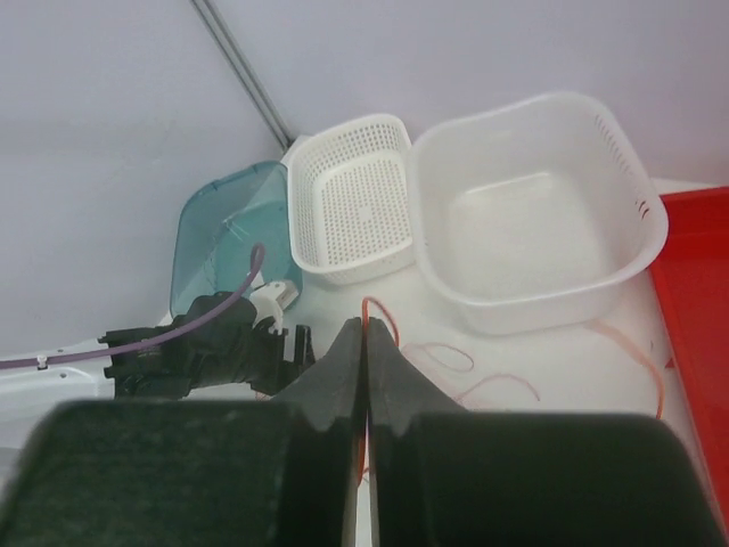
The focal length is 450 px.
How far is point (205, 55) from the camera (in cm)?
88.6
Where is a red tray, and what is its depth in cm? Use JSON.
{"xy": [689, 272], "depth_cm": 59.6}
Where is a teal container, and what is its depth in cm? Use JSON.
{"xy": [239, 211], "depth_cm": 98.0}
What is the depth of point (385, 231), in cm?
81.1
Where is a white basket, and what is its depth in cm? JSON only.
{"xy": [538, 211], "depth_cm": 73.0}
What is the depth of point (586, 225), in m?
0.685
